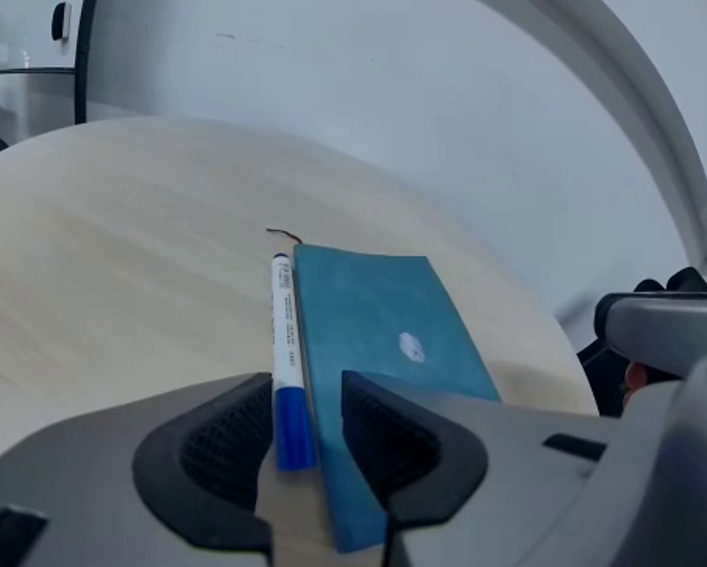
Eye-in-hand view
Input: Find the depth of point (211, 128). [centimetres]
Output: 41.0 cm, roughly.
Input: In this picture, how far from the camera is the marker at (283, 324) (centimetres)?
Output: Estimated at 15.2 cm.
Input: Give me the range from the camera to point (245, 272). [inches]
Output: About 6.9 in.
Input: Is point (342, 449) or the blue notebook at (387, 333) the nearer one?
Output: The closer one is point (342, 449).
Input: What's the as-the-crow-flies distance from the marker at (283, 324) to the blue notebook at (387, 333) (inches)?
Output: It comes to 3.1 in.
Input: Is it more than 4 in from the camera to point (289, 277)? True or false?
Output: true
